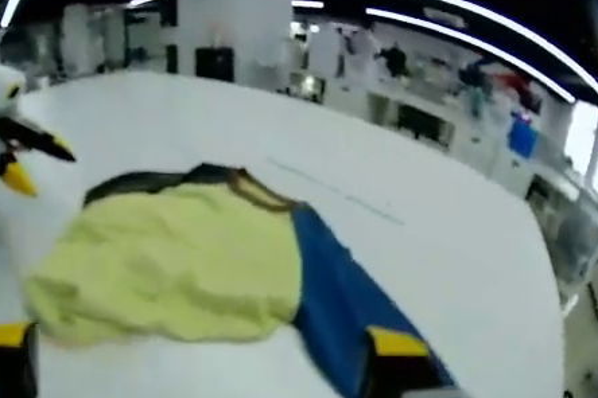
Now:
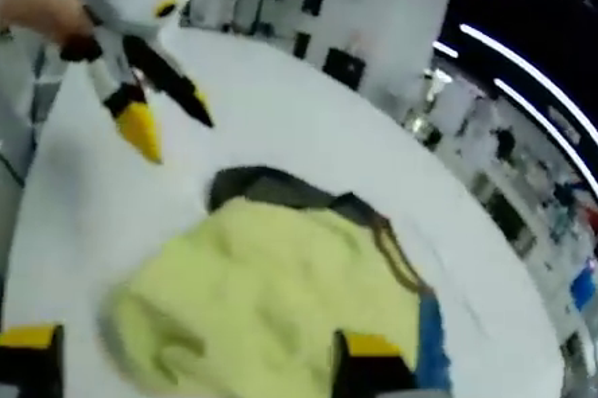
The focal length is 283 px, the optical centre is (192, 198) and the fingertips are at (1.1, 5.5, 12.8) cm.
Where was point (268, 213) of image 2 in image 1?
[121, 203]
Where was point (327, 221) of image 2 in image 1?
[179, 191]
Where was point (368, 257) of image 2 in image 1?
[227, 202]
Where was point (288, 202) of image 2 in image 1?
[142, 189]
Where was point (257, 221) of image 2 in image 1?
[113, 210]
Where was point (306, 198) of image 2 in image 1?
[159, 182]
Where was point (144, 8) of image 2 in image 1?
out of view
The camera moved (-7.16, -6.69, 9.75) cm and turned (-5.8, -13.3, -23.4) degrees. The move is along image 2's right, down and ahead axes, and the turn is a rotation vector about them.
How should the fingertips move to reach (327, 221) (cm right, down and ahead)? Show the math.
Same point in image 1: (179, 191)
Lens distortion: too large to triangulate
Depth ≈ 32.5 cm
Right of the camera ≈ 16.9 cm
Down from the camera ≈ 2.8 cm
Offset = (right, down, depth) - fingertips = (16.9, 2.8, 32.5) - (1.1, 5.5, 12.8) = (15.8, -2.7, 19.7) cm
Would closing now pinch that exact spot? no
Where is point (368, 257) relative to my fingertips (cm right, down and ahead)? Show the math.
Same point in image 1: (227, 202)
Lens distortion: too large to triangulate
Depth ≈ 29.0 cm
Right of the camera ≈ 21.3 cm
Down from the camera ≈ 7.1 cm
Offset = (right, down, depth) - fingertips = (21.3, 7.1, 29.0) - (1.1, 5.5, 12.8) = (20.2, 1.6, 16.2) cm
Would closing now pinch that exact spot? no
